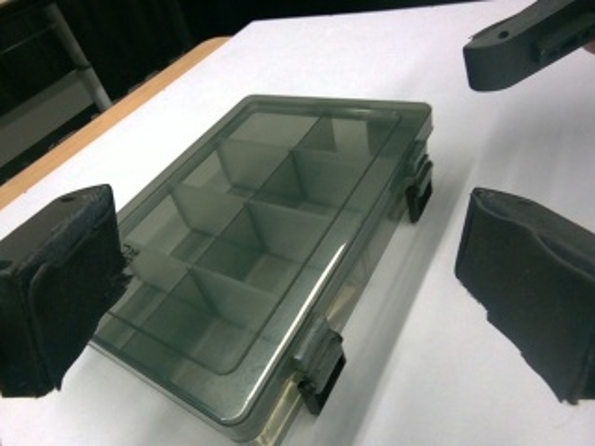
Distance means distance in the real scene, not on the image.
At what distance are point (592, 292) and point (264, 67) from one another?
440 millimetres

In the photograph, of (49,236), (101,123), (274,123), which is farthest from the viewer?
(101,123)

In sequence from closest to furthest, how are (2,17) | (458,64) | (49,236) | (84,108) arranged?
(49,236)
(458,64)
(2,17)
(84,108)

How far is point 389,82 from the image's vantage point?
0.368 m

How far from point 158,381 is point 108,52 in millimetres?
2118

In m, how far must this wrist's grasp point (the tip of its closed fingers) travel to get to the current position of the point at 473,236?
0.044

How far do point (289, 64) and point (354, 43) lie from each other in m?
0.076

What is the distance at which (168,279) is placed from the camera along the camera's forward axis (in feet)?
0.596

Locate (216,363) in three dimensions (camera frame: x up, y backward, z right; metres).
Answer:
(-0.050, -0.141, -0.029)

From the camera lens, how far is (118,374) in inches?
7.87

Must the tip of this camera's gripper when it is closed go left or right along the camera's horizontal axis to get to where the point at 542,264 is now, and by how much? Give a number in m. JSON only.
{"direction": "right", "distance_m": 0.045}

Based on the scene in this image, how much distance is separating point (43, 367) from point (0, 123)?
181.6 centimetres

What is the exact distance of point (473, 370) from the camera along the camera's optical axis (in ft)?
0.561

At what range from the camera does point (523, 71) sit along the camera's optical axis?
147 mm

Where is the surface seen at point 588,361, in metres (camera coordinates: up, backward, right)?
(-0.023, -0.070, 0.047)

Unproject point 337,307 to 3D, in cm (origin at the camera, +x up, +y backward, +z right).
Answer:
(-3.6, -17.5, 1.7)

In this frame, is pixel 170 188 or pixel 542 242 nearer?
pixel 542 242

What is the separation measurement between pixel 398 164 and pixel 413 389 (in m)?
0.103

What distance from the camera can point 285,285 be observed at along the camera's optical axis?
16.3 cm

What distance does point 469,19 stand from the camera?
17.25 inches

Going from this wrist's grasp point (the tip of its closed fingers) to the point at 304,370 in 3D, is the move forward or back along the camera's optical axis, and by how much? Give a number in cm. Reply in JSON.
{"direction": "forward", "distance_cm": 3.5}

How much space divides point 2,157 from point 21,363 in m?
1.812

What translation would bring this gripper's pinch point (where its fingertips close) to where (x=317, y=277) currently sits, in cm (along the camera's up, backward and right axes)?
(-2.0, -5.0, 0.8)

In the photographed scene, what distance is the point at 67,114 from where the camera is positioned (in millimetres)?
1663

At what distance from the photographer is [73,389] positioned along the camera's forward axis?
0.198m

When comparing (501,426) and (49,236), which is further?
(501,426)

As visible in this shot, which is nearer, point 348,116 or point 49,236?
point 49,236
